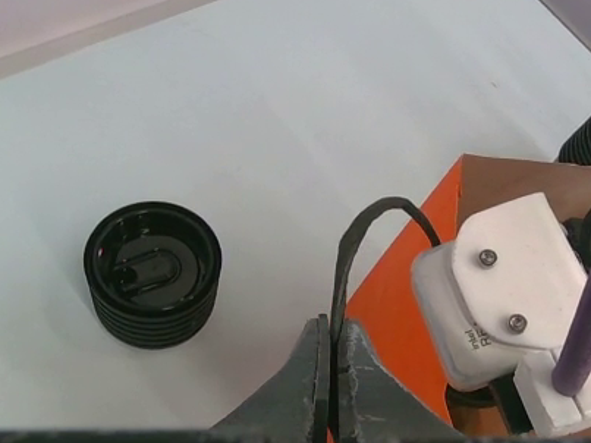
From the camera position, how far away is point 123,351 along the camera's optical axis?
436 millimetres

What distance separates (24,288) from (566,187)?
385 millimetres

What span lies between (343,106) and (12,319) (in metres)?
0.358

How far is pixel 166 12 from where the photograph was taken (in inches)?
23.92

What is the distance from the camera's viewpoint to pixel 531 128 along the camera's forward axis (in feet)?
2.087

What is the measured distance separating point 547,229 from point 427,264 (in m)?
0.037

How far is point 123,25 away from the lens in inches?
23.15

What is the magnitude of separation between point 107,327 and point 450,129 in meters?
0.396

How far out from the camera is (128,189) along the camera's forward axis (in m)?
0.502

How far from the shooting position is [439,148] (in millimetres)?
593

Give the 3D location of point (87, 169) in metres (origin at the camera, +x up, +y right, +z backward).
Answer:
(0.043, -0.175, -0.503)

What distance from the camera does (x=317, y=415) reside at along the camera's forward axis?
0.085 meters

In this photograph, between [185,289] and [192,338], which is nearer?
[185,289]

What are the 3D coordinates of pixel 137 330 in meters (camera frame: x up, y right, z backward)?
(-0.076, -0.109, -0.402)

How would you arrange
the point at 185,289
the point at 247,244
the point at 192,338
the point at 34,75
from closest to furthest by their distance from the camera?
the point at 185,289
the point at 192,338
the point at 247,244
the point at 34,75

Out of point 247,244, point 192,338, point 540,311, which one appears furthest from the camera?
point 247,244

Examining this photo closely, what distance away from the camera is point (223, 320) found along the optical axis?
46.2 centimetres

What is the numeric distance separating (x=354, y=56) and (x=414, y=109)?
88mm

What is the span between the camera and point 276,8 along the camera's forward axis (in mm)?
640

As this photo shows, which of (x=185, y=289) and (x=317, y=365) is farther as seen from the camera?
(x=185, y=289)

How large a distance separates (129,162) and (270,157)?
0.409 feet

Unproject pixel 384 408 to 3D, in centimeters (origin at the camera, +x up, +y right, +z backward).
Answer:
(-2.9, 1.4, -8.6)

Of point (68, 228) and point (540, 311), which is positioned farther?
point (68, 228)
